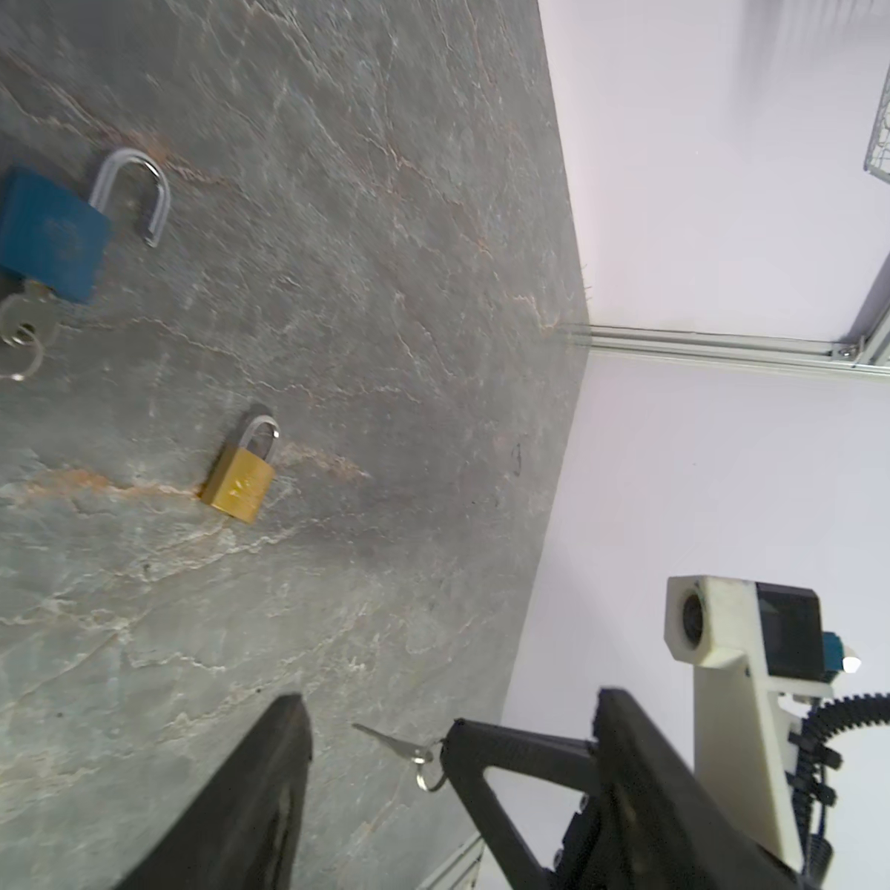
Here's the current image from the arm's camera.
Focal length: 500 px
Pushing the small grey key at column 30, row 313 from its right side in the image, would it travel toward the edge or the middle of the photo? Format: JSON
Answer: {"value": "the edge"}
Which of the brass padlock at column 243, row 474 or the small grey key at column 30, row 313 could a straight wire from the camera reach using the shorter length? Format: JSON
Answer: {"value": "the small grey key"}
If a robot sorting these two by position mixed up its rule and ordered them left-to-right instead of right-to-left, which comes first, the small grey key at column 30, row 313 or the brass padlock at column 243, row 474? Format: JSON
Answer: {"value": "the small grey key"}
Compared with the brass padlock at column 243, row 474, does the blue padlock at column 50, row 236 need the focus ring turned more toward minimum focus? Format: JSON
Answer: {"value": "yes"}
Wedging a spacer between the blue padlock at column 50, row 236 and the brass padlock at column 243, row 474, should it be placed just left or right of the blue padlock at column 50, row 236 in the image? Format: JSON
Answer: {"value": "right"}
